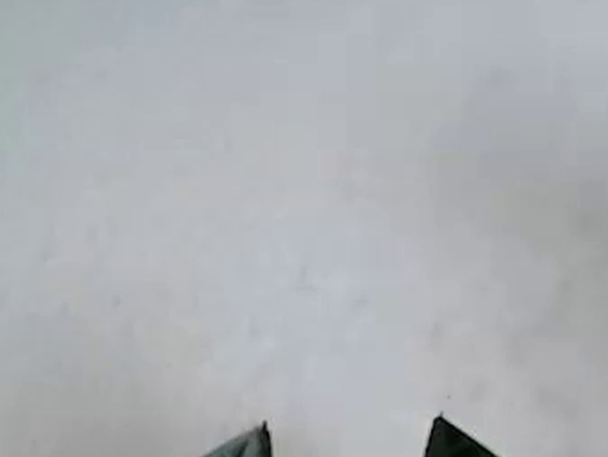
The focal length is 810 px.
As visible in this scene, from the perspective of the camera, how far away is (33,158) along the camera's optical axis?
1.031 ft

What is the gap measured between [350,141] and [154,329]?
0.300 ft

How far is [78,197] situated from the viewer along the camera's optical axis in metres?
0.295

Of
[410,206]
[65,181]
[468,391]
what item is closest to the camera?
[468,391]

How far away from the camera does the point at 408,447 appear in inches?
8.15

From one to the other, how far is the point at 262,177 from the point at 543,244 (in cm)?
9.7

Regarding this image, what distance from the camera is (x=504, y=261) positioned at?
9.26 inches

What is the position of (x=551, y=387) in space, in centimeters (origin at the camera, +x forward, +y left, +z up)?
(20.8, -6.4, -4.1)

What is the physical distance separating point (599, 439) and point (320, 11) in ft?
0.652

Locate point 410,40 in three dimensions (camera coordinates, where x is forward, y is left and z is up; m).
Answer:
(0.303, -0.039, 0.068)

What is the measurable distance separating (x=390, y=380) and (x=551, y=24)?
0.479 ft

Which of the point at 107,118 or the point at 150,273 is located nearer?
the point at 150,273

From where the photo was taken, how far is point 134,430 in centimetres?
23.0

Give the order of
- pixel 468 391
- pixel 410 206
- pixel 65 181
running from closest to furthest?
1. pixel 468 391
2. pixel 410 206
3. pixel 65 181

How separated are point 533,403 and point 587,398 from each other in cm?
1.3

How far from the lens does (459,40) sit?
0.972 ft

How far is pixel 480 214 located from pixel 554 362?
0.179 feet

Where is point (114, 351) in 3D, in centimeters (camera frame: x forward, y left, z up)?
(24.9, 5.8, -3.8)

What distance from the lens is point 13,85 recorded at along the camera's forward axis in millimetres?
345

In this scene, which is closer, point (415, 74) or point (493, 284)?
point (493, 284)

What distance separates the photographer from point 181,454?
0.728ft

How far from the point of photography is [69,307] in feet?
0.868

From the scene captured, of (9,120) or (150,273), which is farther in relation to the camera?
(9,120)
